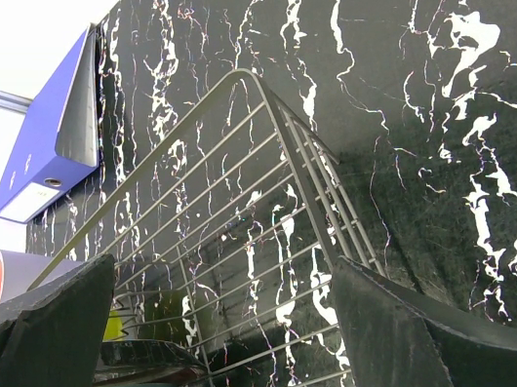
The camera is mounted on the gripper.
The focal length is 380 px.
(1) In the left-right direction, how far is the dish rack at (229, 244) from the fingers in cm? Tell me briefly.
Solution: Looks like 0.9 cm right.
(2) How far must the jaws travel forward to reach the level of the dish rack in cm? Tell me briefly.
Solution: About 14.5 cm.
